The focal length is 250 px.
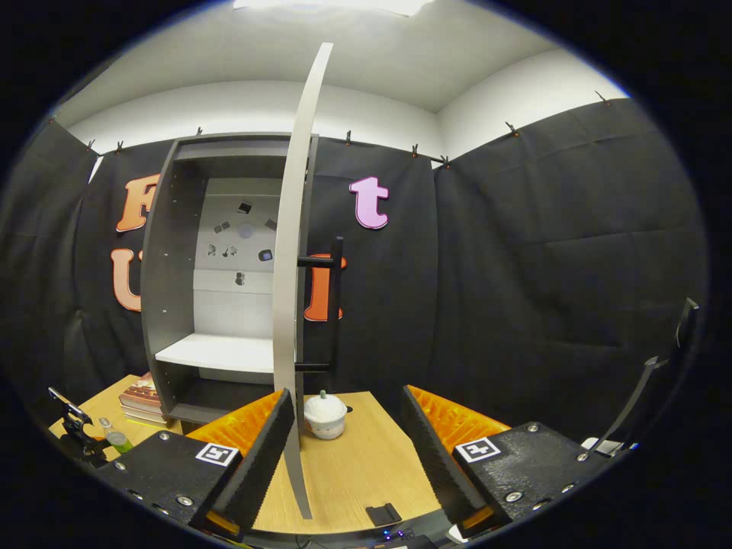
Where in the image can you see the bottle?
(117, 436)

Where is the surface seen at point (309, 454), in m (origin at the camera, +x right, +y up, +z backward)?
(-0.147, -0.582, -0.503)

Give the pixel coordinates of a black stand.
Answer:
(654, 381)

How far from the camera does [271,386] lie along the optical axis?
2.157ft

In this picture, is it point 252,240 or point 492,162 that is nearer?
point 252,240

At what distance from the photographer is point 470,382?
92.7 centimetres

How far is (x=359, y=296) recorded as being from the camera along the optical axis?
96.1 cm

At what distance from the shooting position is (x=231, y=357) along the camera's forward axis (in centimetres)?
47.7

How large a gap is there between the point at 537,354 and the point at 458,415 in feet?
2.940

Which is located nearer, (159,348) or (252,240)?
(159,348)

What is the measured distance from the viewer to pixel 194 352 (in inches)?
18.01

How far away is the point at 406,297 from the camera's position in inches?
40.48

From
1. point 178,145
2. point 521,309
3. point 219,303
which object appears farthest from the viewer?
point 521,309

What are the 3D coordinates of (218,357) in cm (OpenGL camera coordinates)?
(-34.1, -22.0, -46.4)

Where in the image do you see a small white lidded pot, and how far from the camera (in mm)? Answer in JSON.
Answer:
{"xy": [326, 415], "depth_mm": 574}

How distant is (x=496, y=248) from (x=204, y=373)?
1215 millimetres

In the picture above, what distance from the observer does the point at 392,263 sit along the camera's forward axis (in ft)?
3.319

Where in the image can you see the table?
(357, 473)

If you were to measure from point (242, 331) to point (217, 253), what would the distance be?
10.05 inches

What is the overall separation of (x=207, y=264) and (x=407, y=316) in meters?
0.802

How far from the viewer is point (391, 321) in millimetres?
1004

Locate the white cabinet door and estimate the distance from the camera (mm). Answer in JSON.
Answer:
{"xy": [293, 305], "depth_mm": 150}
